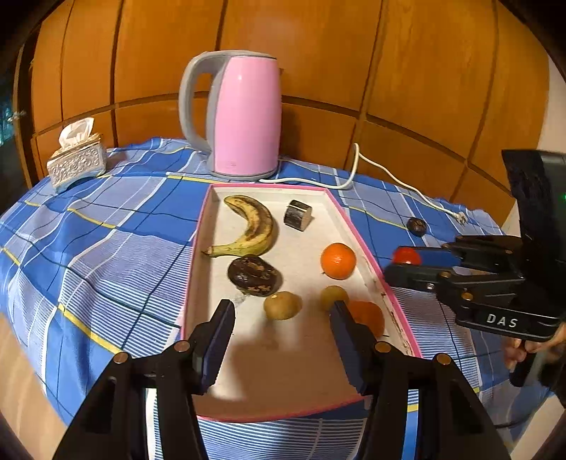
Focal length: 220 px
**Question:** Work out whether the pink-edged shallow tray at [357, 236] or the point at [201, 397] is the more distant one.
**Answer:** The pink-edged shallow tray at [357, 236]

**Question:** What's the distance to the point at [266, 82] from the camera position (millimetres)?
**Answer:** 285 millimetres

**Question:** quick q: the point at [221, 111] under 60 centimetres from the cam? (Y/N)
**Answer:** Y

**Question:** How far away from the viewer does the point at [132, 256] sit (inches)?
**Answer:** 8.7 inches

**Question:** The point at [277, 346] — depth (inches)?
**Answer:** 6.7 inches

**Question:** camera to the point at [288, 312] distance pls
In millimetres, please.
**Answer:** 180 millimetres

